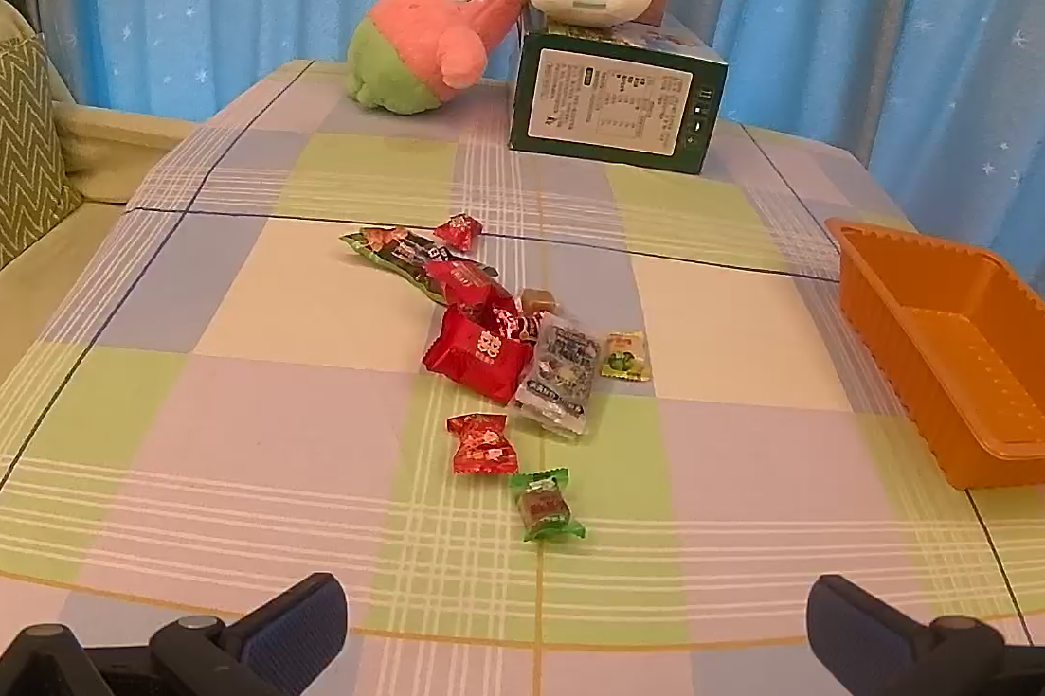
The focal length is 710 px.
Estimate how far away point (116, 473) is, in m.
0.323
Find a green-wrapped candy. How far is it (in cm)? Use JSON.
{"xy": [547, 507], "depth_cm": 34.9}
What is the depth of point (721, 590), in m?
0.347
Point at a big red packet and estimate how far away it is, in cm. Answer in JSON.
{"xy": [476, 355], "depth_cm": 40.4}
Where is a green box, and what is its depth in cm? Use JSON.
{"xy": [618, 106], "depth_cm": 66.3}
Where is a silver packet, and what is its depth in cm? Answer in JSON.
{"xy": [561, 376], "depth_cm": 41.1}
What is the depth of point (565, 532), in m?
0.355
